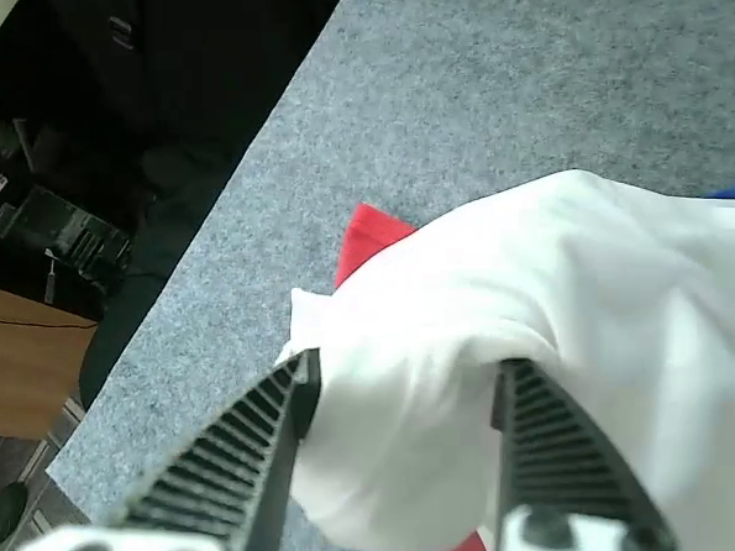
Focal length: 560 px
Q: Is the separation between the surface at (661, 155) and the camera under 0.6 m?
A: yes
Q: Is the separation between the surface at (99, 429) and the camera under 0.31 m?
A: no
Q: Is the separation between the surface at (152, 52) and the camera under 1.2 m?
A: yes
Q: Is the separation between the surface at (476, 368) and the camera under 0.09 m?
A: no
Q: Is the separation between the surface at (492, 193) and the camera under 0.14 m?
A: no
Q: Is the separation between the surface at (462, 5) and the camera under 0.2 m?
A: no
